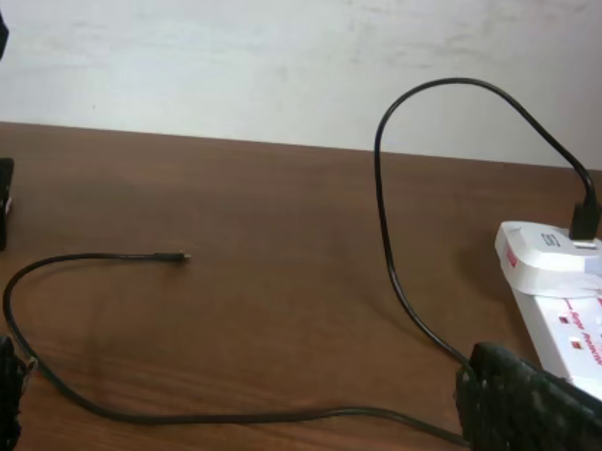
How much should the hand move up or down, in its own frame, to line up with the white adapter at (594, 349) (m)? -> down 0.139 m
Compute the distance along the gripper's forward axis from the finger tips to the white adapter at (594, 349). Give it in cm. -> 15.1 cm
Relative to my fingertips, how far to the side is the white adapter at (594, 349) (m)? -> right 0.215 m
